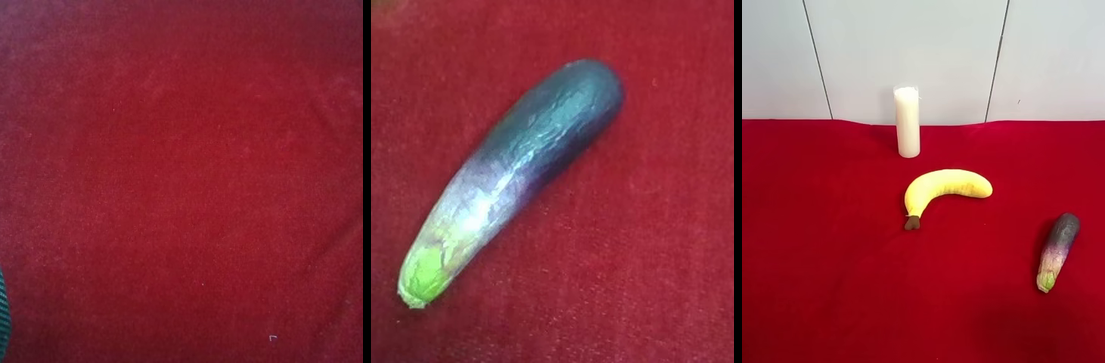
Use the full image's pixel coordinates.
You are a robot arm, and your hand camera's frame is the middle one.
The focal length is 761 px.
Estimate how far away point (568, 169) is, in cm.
39.9
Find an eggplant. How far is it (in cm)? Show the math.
Position in the image: (515, 170)
Edges: (399, 278), (608, 67)
Apparent span = sqrt((608 - 399)^2 + (278 - 67)^2) = 297 px
Physical span ≈ 14.6 cm
Depth = focal length * physical span / apparent span = 761 * 14.6 / 297 = 37.4 cm
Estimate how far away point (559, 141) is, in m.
0.373
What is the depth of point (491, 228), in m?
0.358
